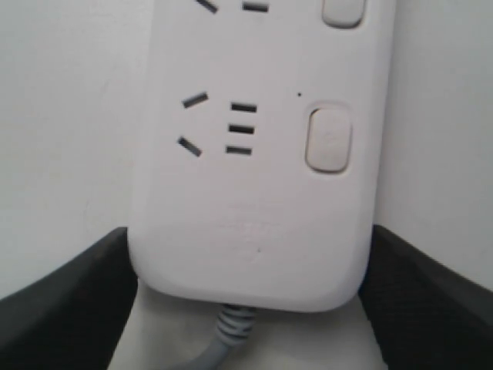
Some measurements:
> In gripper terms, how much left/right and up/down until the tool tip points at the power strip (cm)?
right 0.2 centimetres, up 3.4 centimetres
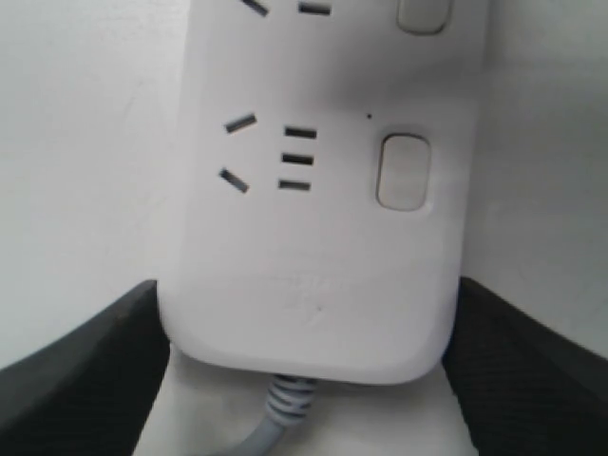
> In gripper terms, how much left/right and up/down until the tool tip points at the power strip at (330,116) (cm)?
right 0.5 centimetres, up 5.4 centimetres
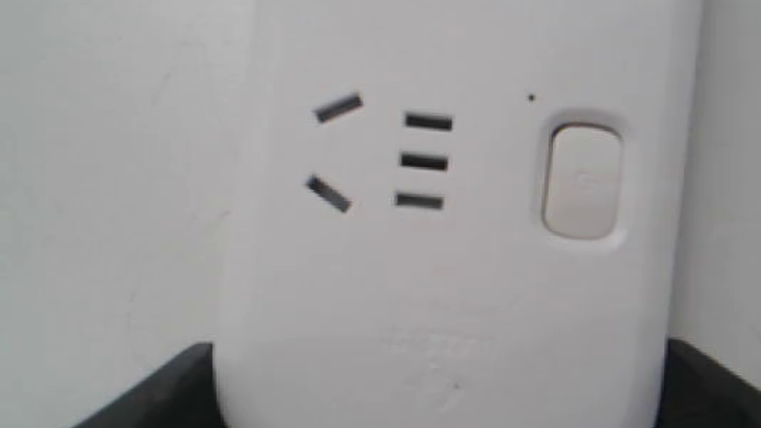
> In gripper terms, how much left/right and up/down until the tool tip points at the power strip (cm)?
right 0.2 centimetres, up 3.5 centimetres
